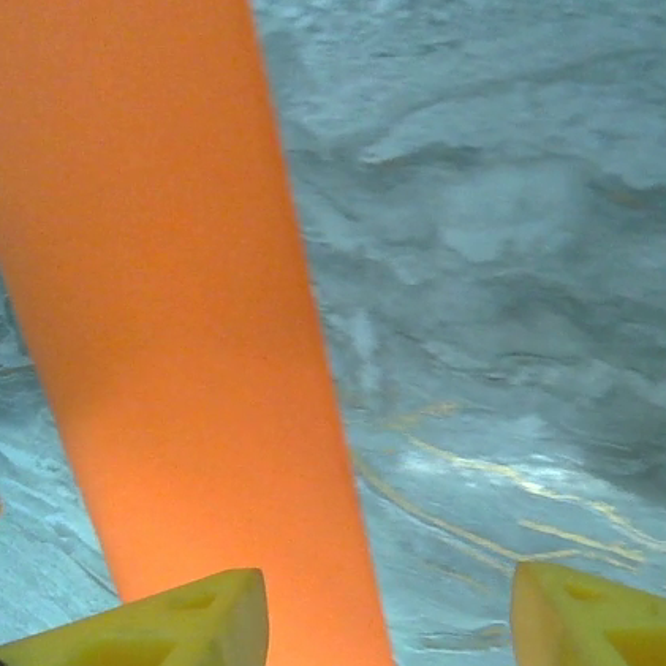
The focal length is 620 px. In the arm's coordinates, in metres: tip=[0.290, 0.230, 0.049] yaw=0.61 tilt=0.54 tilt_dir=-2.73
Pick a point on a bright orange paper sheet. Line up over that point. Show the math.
Bright orange paper sheet: at (106, 103)
Spot straight below the gripper: (477, 491)
Error right in the picture ≈ -0.087 m
Error up in the picture ≈ 0.075 m
Picture right, in the arm's axes = (cos(yaw), sin(yaw)) = (cos(0.61), sin(0.61)) = (0.820, 0.573)
Picture up, in the arm's axes = (-sin(yaw), cos(yaw)) = (-0.573, 0.820)
Move = error right * picture right + error up * picture up = -0.087 * (0.820, 0.573) + 0.075 * (-0.573, 0.820) = (-0.114, 0.012) m
Target = tip + move = (0.290, 0.230) + (-0.114, 0.012) = (0.176, 0.242) m
Distance to move = sqrt((-0.114)^2 + 0.012^2) = 0.115 m
Lined up before moving (within 0.02 m)? 0.115 >= 0.02, so no
